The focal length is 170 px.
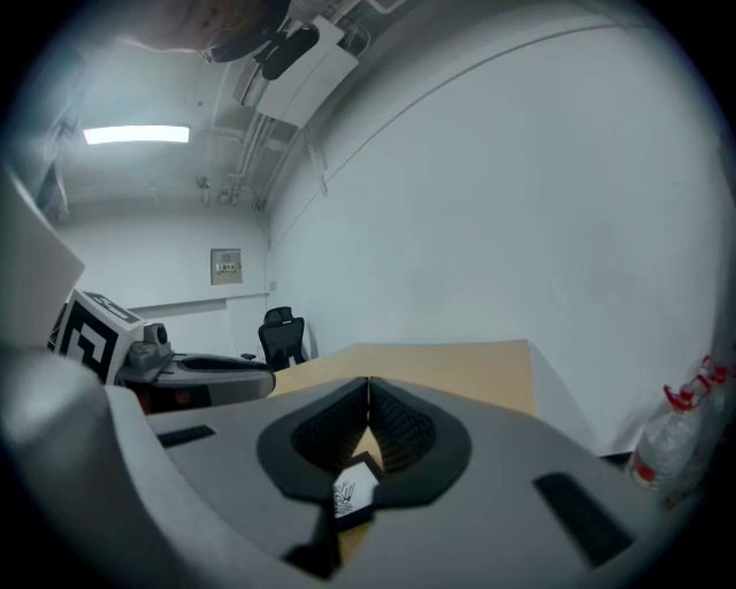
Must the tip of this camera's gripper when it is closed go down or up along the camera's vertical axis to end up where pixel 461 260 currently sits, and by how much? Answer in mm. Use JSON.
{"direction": "up", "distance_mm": 185}

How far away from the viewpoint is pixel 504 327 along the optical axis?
21.59 inches

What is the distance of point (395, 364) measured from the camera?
2.107 feet

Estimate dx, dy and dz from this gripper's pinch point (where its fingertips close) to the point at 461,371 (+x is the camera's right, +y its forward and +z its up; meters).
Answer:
(0.276, 0.342, -0.174)

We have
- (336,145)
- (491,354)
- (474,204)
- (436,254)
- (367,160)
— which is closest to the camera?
(491,354)

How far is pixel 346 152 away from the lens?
3.369 ft

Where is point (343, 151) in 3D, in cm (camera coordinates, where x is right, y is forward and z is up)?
(-19.0, 105.2, 103.5)

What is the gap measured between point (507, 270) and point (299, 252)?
1.613m

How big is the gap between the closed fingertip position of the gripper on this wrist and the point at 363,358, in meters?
0.733

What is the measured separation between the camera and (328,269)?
4.209 ft

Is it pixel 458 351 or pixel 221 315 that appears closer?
pixel 458 351

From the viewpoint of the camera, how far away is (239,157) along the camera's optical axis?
4.450 feet

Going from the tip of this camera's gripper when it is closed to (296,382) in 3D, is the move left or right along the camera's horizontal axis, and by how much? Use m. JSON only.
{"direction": "left", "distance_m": 0.286}

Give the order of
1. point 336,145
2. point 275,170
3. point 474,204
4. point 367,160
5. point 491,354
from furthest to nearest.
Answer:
point 275,170, point 336,145, point 367,160, point 474,204, point 491,354

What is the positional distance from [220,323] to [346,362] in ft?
6.703

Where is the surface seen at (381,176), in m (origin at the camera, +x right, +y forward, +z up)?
(0.066, 0.863, 0.652)

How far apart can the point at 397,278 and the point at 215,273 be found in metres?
2.297

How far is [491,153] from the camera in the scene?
48.2 cm

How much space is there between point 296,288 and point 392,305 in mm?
1201

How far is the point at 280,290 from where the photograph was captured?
6.809 ft

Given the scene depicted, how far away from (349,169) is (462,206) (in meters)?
0.825

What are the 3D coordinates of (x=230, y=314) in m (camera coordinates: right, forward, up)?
(-1.788, 1.884, -0.275)

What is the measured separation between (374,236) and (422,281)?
381mm

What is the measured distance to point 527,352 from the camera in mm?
400

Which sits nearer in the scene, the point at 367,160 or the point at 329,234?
the point at 367,160

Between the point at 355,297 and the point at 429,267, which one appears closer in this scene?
the point at 429,267

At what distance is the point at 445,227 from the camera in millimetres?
671
